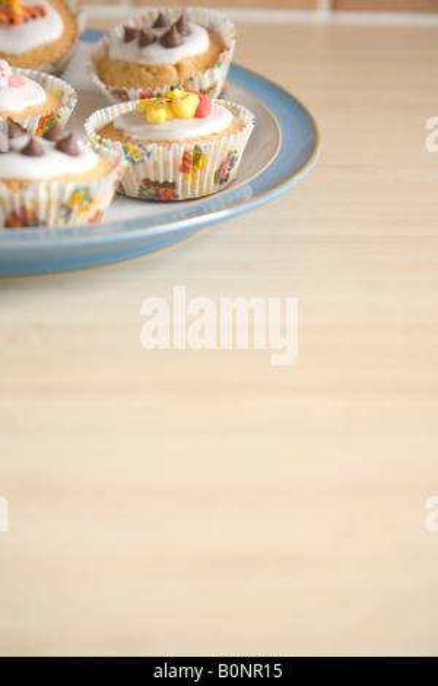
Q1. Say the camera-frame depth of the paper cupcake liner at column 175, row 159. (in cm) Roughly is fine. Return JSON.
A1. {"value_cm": 62}

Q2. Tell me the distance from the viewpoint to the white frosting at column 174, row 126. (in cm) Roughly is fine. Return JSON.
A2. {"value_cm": 63}

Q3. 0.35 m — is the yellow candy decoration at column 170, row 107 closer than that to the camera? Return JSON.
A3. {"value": false}

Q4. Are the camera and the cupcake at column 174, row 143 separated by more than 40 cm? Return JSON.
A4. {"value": true}

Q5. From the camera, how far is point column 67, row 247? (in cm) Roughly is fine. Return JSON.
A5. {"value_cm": 55}

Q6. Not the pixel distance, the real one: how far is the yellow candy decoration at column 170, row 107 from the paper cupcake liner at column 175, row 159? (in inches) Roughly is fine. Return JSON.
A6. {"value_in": 1}

